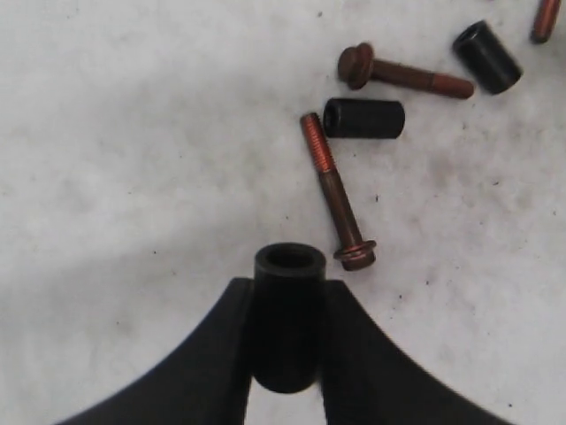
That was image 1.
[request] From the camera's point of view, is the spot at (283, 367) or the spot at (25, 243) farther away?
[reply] The spot at (25, 243).
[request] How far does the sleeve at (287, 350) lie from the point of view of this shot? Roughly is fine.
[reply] 11 cm.
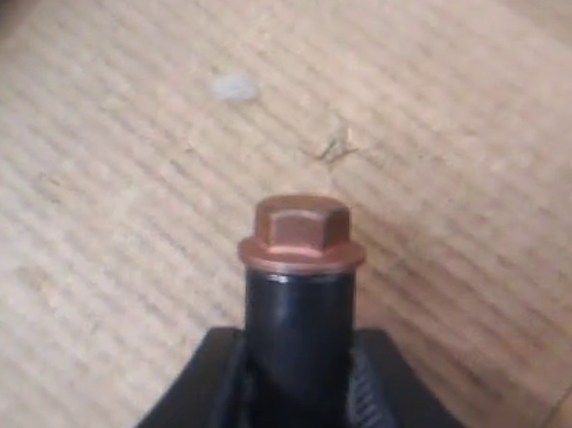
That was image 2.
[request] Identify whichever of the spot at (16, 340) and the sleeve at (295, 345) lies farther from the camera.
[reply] The spot at (16, 340).
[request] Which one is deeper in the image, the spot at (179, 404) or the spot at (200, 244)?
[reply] The spot at (200, 244).
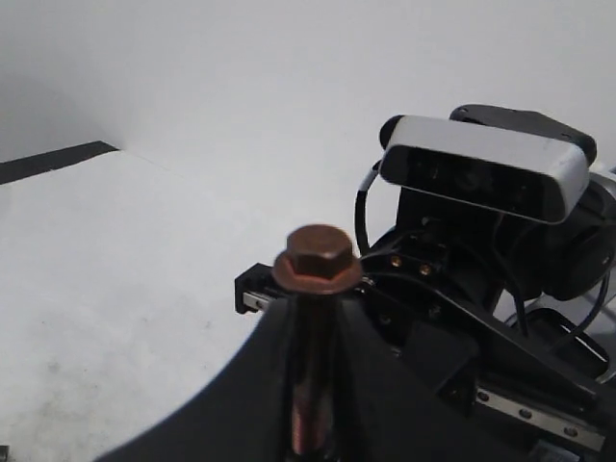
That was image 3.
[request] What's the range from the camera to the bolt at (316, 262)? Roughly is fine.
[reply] 10 cm.
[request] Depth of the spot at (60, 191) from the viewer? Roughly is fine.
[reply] 67 cm.
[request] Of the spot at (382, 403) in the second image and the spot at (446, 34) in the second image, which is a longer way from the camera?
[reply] The spot at (446, 34) in the second image.
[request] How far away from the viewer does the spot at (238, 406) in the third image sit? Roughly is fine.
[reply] 7 cm.
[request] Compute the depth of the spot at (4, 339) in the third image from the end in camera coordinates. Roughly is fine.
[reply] 16 cm.
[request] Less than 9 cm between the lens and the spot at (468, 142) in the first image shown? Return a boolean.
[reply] False
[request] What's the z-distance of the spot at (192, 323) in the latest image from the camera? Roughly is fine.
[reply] 52 cm.
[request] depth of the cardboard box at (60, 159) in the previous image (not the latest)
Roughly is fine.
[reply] 15 cm.
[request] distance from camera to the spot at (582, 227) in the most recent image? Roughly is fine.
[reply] 28 cm.
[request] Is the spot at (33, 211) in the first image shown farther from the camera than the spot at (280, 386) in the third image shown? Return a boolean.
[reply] True
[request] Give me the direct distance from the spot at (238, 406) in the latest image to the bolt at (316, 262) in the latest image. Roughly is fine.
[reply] 3 cm.
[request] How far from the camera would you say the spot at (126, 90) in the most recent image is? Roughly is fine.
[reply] 81 cm.
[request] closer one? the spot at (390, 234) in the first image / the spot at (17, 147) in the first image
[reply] The spot at (17, 147) in the first image.
